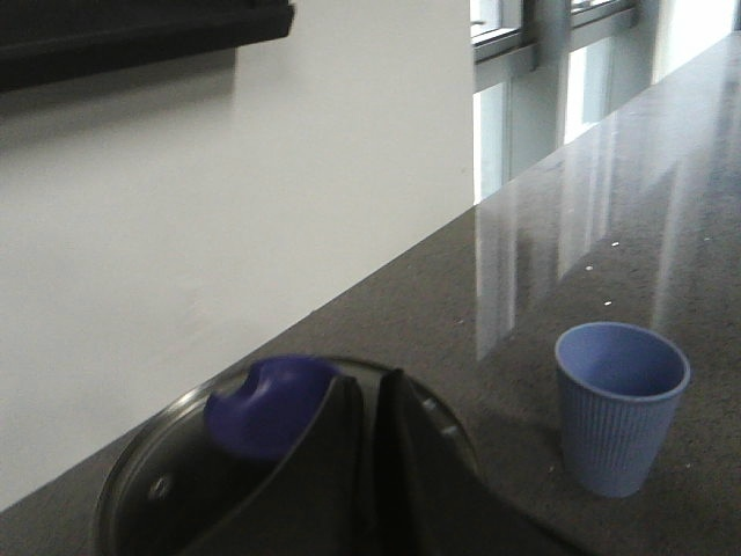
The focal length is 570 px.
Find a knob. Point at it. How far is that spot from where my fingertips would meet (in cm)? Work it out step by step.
Where the fingertips would meet: at (369, 417), depth: about 11.6 cm
Knob: at (272, 405), depth: about 24.1 cm
Forward = object depth - fingertip depth = 24.1 - 11.6 = 12.5 cm
Right of the fingertips: about -4.1 cm
Down from the fingertips: about 3.1 cm
Distance = sqrt(forward^2 + right^2 + down^2) = sqrt(12.5^2 + (-4.1)^2 + 3.1^2) = 13.5 cm
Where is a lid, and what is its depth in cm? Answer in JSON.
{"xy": [140, 465], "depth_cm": 27.3}
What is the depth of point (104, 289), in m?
0.443
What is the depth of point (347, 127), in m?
0.602
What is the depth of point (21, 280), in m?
0.395
